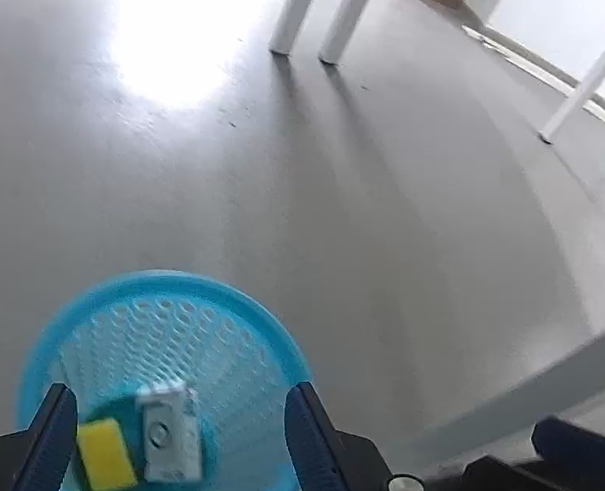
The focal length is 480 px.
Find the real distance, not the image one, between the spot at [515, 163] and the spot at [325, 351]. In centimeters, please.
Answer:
105.0cm
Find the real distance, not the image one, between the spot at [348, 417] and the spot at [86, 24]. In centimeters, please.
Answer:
105.2cm
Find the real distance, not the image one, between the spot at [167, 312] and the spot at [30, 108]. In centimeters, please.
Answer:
60.7cm
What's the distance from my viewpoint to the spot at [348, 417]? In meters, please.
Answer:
0.694m
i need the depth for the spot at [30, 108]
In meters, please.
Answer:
0.795m
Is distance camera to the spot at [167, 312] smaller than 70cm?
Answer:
yep
